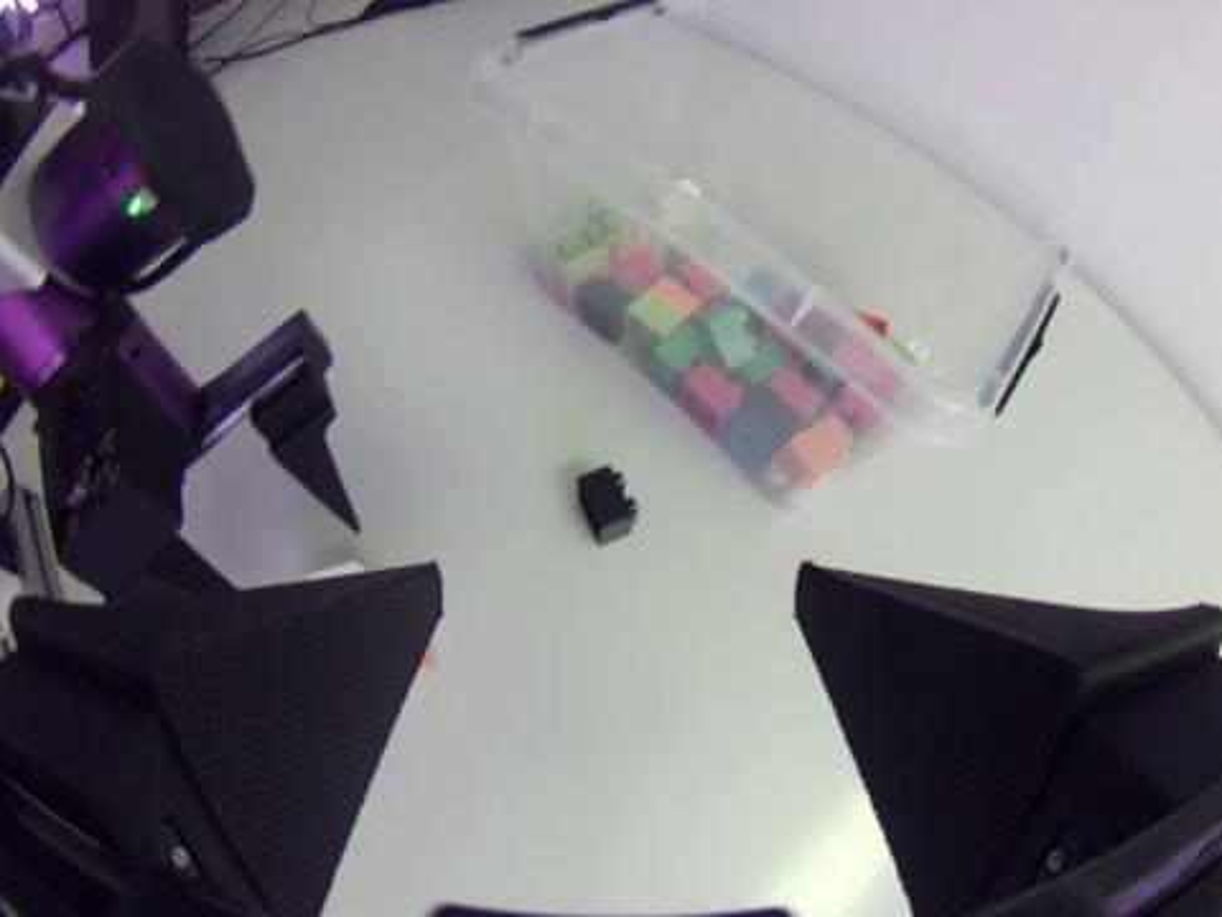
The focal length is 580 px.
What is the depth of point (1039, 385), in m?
0.386
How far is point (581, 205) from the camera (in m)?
0.273
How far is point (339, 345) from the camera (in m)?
0.372
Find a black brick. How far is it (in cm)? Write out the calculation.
Pixel: (607, 500)
Edge pixels: (591, 471), (622, 535)
Size in the image = sqrt((622 - 591)**2 + (535 - 471)**2) = 71 px
Real size ~ 3.7 cm
Distance = focal length * real size / size in the image = 580 * 3.7 / 71 = 30.2 cm
